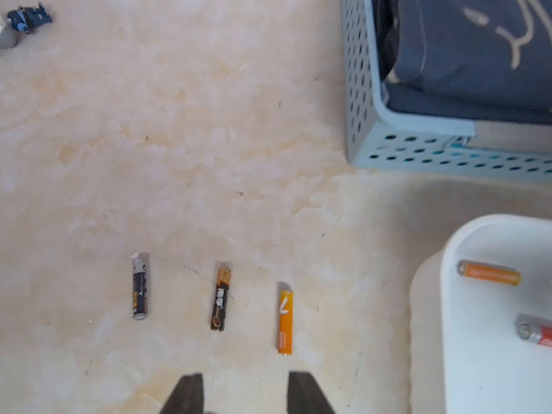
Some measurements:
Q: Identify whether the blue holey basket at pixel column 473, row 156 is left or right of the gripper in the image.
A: right
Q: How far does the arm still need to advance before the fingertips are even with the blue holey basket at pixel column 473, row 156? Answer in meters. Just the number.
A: 0.18
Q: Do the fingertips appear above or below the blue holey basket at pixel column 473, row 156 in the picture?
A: below
